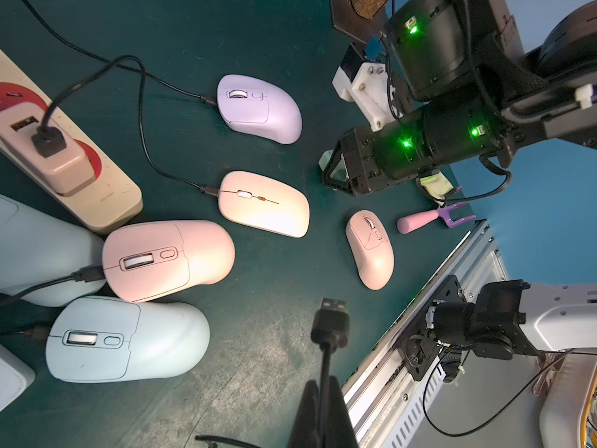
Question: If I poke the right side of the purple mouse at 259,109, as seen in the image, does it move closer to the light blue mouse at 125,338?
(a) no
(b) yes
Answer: b

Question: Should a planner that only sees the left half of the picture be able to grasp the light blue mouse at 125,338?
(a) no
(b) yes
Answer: b

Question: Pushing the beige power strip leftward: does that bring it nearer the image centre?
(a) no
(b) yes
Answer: a

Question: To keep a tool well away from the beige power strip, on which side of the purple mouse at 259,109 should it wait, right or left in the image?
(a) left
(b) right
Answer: b

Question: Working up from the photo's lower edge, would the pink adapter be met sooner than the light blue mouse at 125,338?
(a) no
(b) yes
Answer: a

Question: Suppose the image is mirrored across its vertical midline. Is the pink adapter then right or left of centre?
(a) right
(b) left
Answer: a

